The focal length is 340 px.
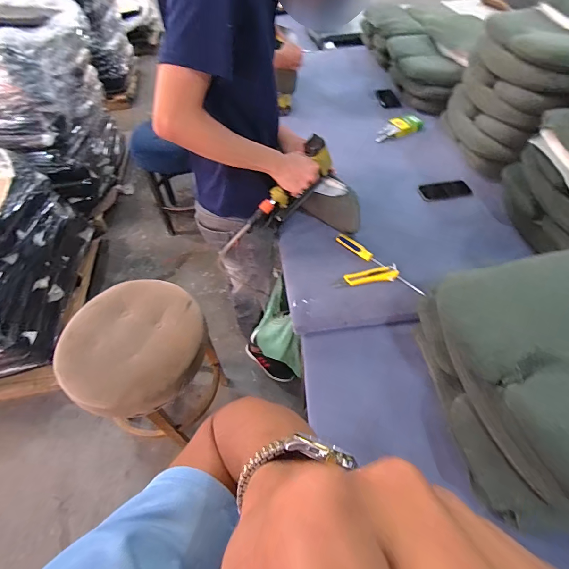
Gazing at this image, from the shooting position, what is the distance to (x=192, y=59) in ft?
1.850

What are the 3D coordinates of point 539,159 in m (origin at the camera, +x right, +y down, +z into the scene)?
(0.665, -0.325, 0.888)

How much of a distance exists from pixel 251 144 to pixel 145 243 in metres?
1.701

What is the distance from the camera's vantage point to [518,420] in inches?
20.95

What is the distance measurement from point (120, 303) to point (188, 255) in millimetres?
1002

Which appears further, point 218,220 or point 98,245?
point 98,245

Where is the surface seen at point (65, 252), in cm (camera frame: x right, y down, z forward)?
(-115.5, -17.0, 179.9)

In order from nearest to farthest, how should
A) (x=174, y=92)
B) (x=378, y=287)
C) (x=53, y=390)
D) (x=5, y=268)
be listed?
(x=174, y=92), (x=378, y=287), (x=5, y=268), (x=53, y=390)

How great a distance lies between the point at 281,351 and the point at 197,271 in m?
1.076

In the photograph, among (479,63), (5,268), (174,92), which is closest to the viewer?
(174,92)

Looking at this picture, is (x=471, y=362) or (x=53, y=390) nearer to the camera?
(x=471, y=362)

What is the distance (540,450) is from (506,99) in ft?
3.420

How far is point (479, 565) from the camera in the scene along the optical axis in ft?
0.343

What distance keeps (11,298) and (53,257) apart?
29.6 centimetres

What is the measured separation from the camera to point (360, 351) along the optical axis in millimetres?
888

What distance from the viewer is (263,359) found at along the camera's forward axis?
1.597 meters

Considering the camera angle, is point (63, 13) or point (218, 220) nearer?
point (218, 220)

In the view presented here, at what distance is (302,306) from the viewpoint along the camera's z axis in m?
0.885

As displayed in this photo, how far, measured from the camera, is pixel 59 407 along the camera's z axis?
5.306 ft

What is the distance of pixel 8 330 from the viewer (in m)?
1.457

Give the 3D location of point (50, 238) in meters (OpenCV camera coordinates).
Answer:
(-1.158, -0.225, 1.687)

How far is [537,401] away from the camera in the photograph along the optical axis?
0.514 metres

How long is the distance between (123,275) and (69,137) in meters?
0.861
